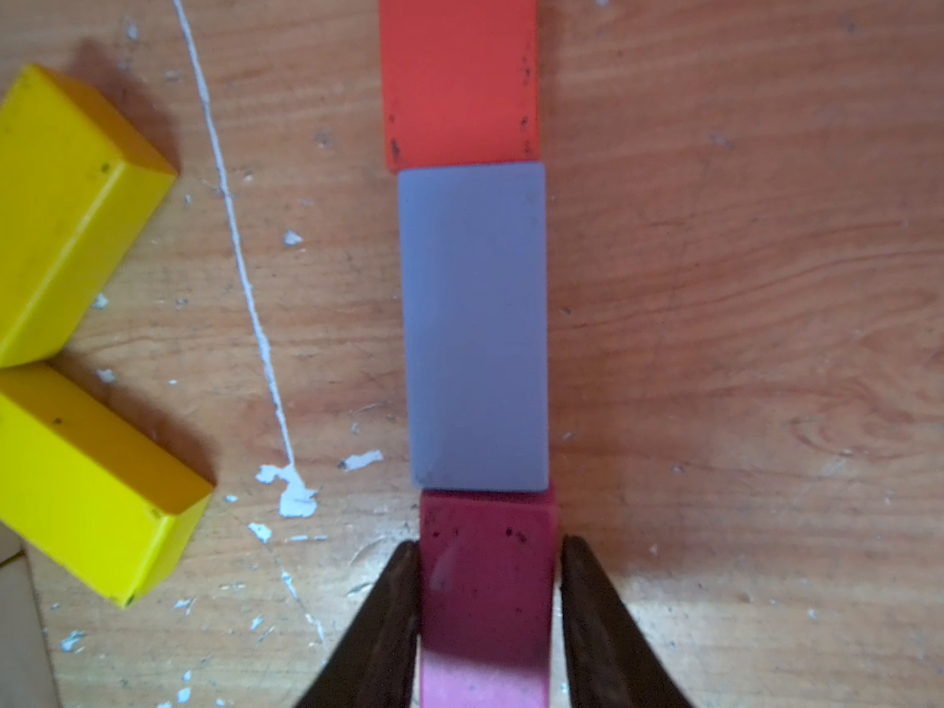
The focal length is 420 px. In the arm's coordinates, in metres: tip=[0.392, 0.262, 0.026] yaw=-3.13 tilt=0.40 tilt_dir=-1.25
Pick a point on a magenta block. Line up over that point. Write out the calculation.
Magenta block: pixel (488, 607)
Where the gripper would land: (496, 562)
Offset right in the image ≈ 0.000 m
Offset up in the image ≈ -0.002 m
Image right, in the arm's axes = (cos(yaw), sin(yaw)) = (cos(-3.13), sin(-3.13)) = (-1.000, -0.012)
Image up, in the arm's axes = (-sin(yaw), cos(yaw)) = (0.012, -1.000)
Move = offset right × image right + offset up × image up = 0.000 × (-1.000, -0.012) + (-0.002) × (0.012, -1.000) = (0.000, 0.002) m
Goal = tip + move = (0.392, 0.262) + (0.000, 0.002) = (0.392, 0.264) m
Length of the move = √(0.000² + 0.002²) = 0.002 m
Lined up before moving (within 0.02 m)? 0.002 < 0.02, so yes
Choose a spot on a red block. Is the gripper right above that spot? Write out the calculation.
Red block: pixel (458, 59)
Where the gripper would land: (496, 562)
Offset right in the image ≈ -0.006 m
Offset up in the image ≈ 0.098 m
Image right, in the arm's axes = (cos(yaw), sin(yaw)) = (cos(-3.13), sin(-3.13)) = (-1.000, -0.012)
Image up, in the arm's axes = (-sin(yaw), cos(yaw)) = (0.012, -1.000)
Move = offset right × image right + offset up × image up = -0.006 × (-1.000, -0.012) + 0.098 × (0.012, -1.000) = (0.007, -0.098) m
Goal = tip + move = (0.392, 0.262) + (0.007, -0.098) = (0.399, 0.164) m
Length of the move = √(0.007² + (-0.098)²) = 0.098 m
Lined up (within 0.02 m)? 0.098 ≥ 0.02, so no
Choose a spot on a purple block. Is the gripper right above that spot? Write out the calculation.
Purple block: pixel (473, 327)
Where the gripper would land: (496, 562)
Offset right in the image ≈ -0.003 m
Offset up in the image ≈ 0.051 m
Image right, in the arm's axes = (cos(yaw), sin(yaw)) = (cos(-3.13), sin(-3.13)) = (-1.000, -0.012)
Image up, in the arm's axes = (-sin(yaw), cos(yaw)) = (0.012, -1.000)
Move = offset right × image right + offset up × image up = -0.003 × (-1.000, -0.012) + 0.051 × (0.012, -1.000) = (0.004, -0.051) m
Goal = tip + move = (0.392, 0.262) + (0.004, -0.051) = (0.396, 0.211) m
Length of the move = √(0.004² + (-0.051)²) = 0.051 m
Lined up (within 0.02 m)? 0.051 ≥ 0.02, so no
